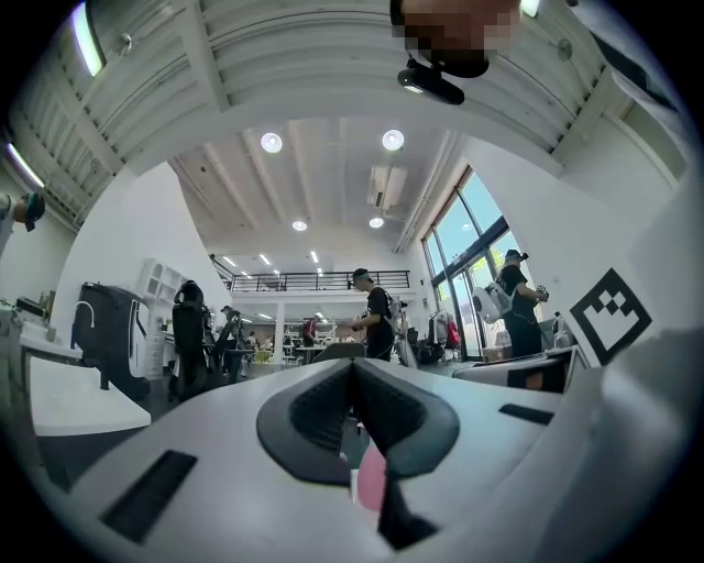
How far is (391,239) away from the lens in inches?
291.03

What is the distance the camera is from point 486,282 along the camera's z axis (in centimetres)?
315.3

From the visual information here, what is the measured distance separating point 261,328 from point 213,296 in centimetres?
319.6

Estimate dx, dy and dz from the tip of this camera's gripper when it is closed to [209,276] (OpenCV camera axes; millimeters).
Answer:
(-3656, -100, 3424)

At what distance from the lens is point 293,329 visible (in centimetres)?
655.1

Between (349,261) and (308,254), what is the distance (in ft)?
5.811

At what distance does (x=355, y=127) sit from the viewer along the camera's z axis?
3.603 m

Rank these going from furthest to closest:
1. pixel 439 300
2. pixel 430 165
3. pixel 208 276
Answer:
pixel 439 300, pixel 430 165, pixel 208 276

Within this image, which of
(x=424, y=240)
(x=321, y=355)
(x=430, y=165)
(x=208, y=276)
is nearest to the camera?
(x=321, y=355)

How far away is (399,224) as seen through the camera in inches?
270.57

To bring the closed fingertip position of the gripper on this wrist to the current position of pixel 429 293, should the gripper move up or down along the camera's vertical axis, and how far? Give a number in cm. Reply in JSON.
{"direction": "down", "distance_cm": 46.0}

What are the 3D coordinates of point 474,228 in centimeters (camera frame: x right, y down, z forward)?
(307.3, -124.3, 342.4)

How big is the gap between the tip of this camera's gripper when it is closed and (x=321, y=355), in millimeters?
1119

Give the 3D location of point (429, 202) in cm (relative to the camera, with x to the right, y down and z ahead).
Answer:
(254.2, -242.5, 472.8)

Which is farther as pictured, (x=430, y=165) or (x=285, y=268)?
(x=285, y=268)

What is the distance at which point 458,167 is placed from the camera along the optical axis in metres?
3.251

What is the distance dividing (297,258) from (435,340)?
6047 mm

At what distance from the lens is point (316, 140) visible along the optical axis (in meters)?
4.074

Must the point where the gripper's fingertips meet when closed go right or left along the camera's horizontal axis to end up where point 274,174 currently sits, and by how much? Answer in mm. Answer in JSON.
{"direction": "left", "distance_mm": 2756}

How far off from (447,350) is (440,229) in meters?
3.786

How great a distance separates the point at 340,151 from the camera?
14.074ft

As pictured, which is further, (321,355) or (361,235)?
(361,235)

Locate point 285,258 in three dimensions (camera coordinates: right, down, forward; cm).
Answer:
(-284.9, -85.8, 697.8)

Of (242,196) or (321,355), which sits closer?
(321,355)

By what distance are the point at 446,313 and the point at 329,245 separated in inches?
204.94

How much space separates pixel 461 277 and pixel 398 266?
316.3cm

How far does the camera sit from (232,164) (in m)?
4.392
